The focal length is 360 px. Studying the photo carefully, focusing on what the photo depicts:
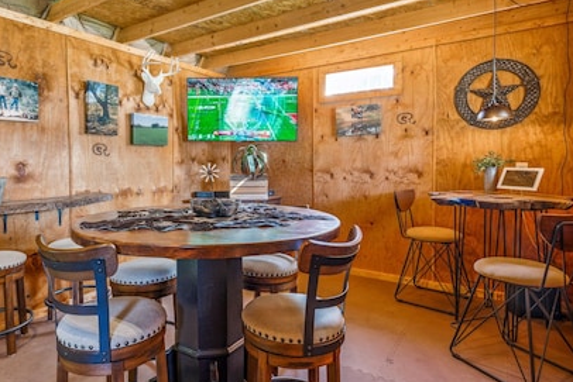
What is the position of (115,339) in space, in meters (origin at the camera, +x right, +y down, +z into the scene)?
(-0.62, 0.52, 1.25)

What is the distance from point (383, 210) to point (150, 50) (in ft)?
10.3

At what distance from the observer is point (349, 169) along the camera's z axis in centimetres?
426

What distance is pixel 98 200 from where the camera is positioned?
275cm

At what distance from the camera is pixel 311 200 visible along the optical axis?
454 cm

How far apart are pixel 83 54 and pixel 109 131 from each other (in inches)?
29.2

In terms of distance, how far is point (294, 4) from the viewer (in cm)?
339

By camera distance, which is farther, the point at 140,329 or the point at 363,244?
the point at 363,244

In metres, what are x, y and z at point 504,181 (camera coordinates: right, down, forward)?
(1.81, -0.10, 3.41)

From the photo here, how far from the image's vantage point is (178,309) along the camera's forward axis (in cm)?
176

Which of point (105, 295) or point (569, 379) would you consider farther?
point (569, 379)

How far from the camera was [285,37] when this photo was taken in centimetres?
414

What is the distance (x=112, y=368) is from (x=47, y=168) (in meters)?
2.28

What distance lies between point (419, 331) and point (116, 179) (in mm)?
2940

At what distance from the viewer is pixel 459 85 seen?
12.0 feet

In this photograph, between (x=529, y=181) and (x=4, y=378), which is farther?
(x=529, y=181)

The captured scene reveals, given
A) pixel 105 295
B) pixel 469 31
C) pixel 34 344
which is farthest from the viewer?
pixel 469 31

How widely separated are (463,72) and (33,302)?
4.34 meters

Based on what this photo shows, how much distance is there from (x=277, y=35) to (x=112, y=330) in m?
3.57

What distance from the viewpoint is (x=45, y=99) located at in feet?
9.12

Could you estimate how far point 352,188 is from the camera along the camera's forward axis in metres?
4.25

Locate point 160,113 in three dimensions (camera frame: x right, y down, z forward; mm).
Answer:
(-1441, -879, 3893)

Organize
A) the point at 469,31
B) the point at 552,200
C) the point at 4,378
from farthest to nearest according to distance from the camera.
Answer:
1. the point at 469,31
2. the point at 552,200
3. the point at 4,378
